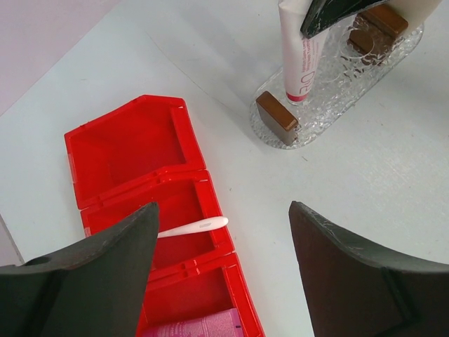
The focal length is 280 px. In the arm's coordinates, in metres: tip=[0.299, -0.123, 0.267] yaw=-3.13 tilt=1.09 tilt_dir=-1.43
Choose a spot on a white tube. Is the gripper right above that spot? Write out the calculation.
White tube: at (302, 52)
Going straight down, the gripper lands at: (268, 216)
Error right in the image ≈ 0.051 m
Error up in the image ≈ 0.130 m
Image right, in the arm's axes = (cos(yaw), sin(yaw)) = (cos(-3.13), sin(-3.13)) = (-1.000, -0.012)
Image up, in the arm's axes = (-sin(yaw), cos(yaw)) = (0.012, -1.000)
Move = error right × image right + error up × image up = 0.051 × (-1.000, -0.012) + 0.130 × (0.012, -1.000) = (-0.049, -0.131) m
Target = tip + move = (0.299, -0.123) + (-0.049, -0.131) = (0.250, -0.254) m
Distance to move = √((-0.049)² + (-0.131)²) = 0.140 m
Lined up (within 0.02 m)? 0.140 ≥ 0.02, so no
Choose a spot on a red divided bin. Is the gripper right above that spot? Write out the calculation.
Red divided bin: at (135, 157)
Going straight down, the gripper lands at: (268, 216)
Error right in the image ≈ -0.215 m
Error up in the image ≈ 0.099 m
Image right, in the arm's axes = (cos(yaw), sin(yaw)) = (cos(-3.13), sin(-3.13)) = (-1.000, -0.012)
Image up, in the arm's axes = (-sin(yaw), cos(yaw)) = (0.012, -1.000)
Move = error right × image right + error up × image up = -0.215 × (-1.000, -0.012) + 0.099 × (0.012, -1.000) = (0.216, -0.096) m
Target = tip + move = (0.299, -0.123) + (0.216, -0.096) = (0.515, -0.219) m
Distance to move = √(0.216² + (-0.096)²) = 0.236 m
Lined up (within 0.02 m)? 0.236 ≥ 0.02, so no
